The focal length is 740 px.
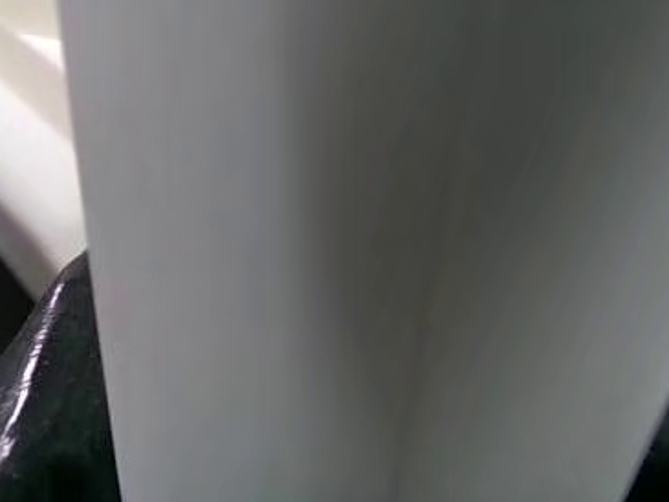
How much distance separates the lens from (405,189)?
4.9 cm

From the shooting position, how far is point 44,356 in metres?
0.06

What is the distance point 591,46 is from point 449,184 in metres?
0.01

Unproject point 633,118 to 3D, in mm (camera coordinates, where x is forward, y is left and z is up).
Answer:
(49, -19, 9)

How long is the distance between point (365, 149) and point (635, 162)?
1.8 centimetres

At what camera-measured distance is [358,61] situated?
0.148ft

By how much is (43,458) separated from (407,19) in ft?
0.14

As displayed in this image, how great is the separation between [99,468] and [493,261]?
0.03 m

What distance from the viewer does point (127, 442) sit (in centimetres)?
5.8

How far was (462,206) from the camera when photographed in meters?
0.05

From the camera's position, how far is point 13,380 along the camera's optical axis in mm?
62

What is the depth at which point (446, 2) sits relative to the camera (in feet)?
0.14

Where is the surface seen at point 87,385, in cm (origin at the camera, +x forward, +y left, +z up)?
(6.1, 2.1, -1.1)

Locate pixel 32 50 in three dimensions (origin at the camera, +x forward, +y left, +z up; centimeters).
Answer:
(29.2, 12.7, 8.4)

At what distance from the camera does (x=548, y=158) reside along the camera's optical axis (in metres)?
0.05

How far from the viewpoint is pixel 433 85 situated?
0.05m

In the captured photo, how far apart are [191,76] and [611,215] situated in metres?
0.03
